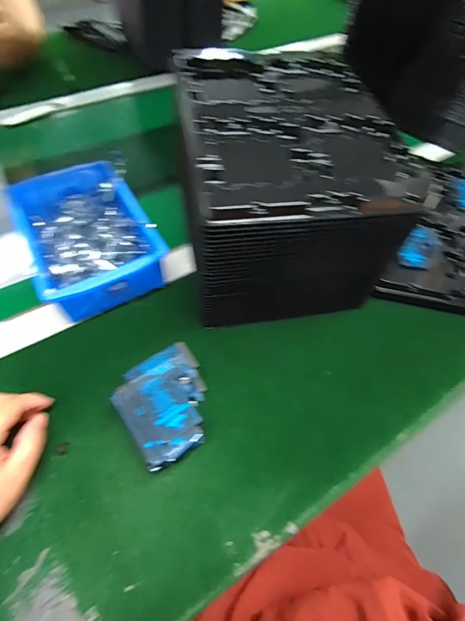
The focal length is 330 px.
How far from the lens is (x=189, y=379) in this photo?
30.8cm

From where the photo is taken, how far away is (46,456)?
1.031ft

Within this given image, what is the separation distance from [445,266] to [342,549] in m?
0.361

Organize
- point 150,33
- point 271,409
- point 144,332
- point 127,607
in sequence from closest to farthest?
point 127,607 → point 271,409 → point 144,332 → point 150,33

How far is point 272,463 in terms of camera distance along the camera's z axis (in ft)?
1.035

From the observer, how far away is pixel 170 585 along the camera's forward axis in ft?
0.877

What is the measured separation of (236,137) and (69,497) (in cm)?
36.8

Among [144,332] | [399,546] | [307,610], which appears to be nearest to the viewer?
[307,610]

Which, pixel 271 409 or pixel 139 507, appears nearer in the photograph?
pixel 139 507

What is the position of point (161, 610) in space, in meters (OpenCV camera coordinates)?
(-0.055, 0.233, 0.259)

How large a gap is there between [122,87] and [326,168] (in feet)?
1.931

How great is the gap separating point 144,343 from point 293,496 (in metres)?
0.216

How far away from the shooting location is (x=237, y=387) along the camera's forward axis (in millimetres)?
349

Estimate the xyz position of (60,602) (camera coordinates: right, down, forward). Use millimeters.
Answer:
(-133, 225, 259)

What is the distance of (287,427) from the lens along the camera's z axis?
335 millimetres

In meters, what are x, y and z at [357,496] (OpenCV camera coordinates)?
(0.205, 0.305, 0.548)

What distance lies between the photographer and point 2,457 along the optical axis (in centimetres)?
27.0

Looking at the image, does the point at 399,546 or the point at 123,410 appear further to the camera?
the point at 399,546

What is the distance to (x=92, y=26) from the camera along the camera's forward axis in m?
0.762

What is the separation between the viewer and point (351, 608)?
0.754 feet

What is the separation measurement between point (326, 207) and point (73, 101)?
606 mm

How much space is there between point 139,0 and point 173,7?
68mm

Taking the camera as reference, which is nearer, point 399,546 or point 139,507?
point 139,507
